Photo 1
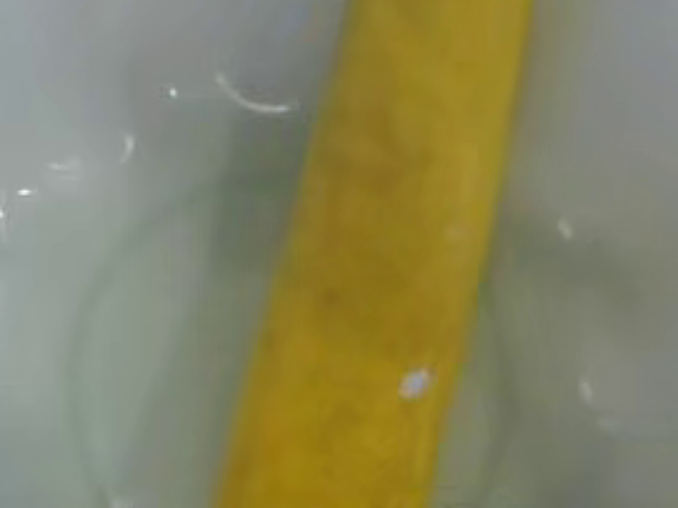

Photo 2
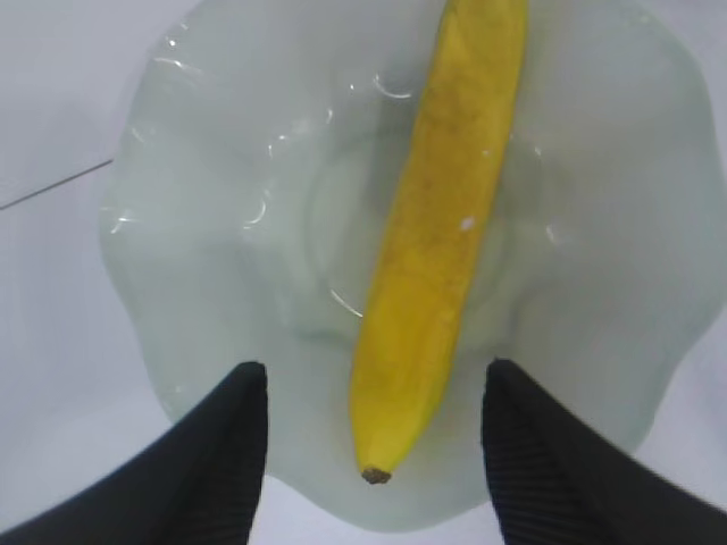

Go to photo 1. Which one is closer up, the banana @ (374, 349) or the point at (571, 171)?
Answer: the banana @ (374, 349)
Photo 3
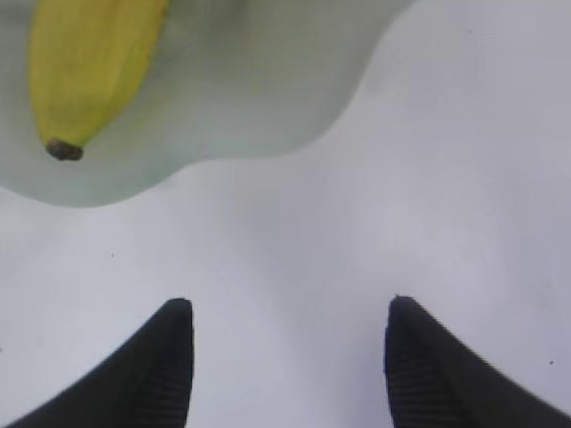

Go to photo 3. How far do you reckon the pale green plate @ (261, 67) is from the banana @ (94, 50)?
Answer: 7.5 centimeters
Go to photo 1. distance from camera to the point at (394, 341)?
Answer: 21.1 centimeters
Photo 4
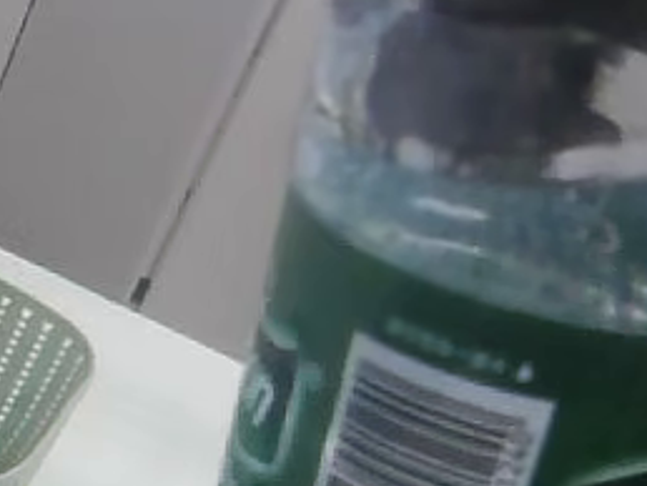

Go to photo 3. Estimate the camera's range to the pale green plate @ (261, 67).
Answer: 20.0 centimeters
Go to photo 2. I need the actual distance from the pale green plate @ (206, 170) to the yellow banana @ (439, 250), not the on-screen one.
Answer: 10.8 centimeters
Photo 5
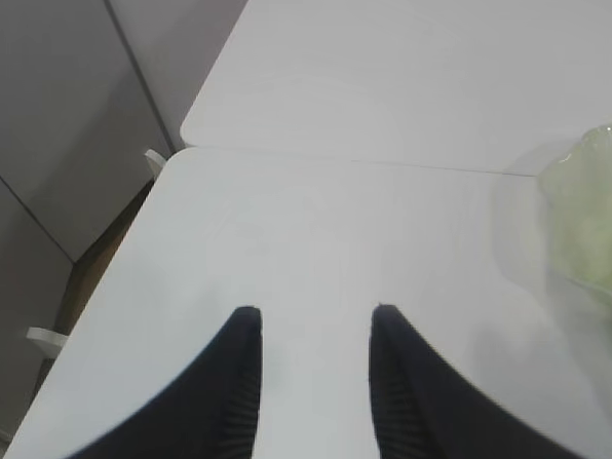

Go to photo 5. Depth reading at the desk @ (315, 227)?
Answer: 41.5 centimeters
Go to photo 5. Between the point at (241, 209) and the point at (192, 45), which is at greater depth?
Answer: the point at (192, 45)
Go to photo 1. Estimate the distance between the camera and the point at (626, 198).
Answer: 25.4 centimeters
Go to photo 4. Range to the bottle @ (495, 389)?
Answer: 12.4 centimeters
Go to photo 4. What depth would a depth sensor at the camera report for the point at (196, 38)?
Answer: 185.1 centimeters
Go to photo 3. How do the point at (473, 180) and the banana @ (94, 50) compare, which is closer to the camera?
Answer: the banana @ (94, 50)
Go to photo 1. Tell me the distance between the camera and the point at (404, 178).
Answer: 21.7 centimeters
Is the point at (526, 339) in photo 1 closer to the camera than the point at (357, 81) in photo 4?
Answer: no
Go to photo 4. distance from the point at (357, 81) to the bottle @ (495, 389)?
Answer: 3.6 centimeters
